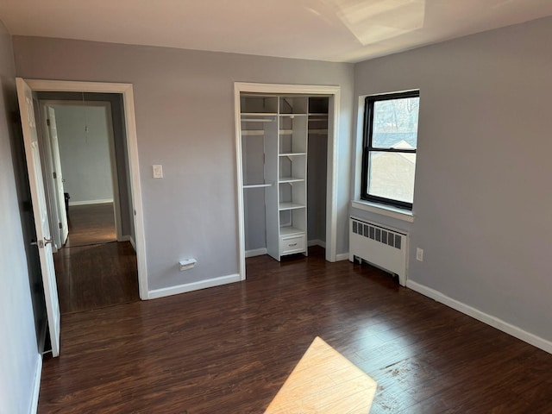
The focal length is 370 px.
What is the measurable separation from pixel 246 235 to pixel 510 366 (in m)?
3.12

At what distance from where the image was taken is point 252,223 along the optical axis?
191 inches

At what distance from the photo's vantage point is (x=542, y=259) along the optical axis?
2707mm

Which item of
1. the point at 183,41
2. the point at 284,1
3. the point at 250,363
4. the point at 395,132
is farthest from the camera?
the point at 395,132

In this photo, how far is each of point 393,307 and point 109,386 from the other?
244 centimetres

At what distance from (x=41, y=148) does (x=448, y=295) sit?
5.34m

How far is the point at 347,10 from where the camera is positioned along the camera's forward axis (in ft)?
7.57

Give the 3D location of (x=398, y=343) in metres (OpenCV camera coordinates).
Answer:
(0.96, 1.06, 2.88)

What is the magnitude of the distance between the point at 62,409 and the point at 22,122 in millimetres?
1832

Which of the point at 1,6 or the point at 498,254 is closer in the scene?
the point at 1,6

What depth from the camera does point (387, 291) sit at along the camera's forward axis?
3828 millimetres

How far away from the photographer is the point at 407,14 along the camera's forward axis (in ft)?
7.87

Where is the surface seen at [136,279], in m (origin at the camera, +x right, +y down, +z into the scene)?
(-1.59, 0.82, 4.22)

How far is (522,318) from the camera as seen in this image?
2879 mm

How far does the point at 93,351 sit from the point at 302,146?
312cm

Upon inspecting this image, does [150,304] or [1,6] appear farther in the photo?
[150,304]

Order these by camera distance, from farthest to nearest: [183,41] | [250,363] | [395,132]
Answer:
1. [395,132]
2. [183,41]
3. [250,363]

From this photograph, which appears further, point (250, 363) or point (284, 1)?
point (250, 363)

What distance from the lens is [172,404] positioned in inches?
88.9

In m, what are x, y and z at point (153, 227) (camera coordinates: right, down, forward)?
(-1.19, 0.20, 3.60)

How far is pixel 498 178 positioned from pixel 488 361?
1.38 meters

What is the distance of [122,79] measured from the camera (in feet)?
10.6

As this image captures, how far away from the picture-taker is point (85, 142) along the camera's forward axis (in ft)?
25.0
